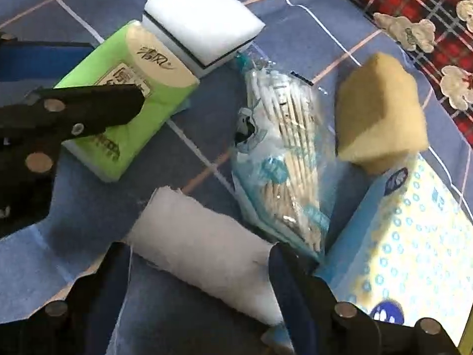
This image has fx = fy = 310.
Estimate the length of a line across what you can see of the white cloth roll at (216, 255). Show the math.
Physical size: about 3.2 cm
Endpoints: (199, 287), (236, 221)
Size in pixels = sqrt((236 - 199)^2 + (287 - 221)^2) = 76 px
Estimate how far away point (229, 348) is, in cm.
13.0
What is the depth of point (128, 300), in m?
0.13
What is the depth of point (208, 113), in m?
0.18
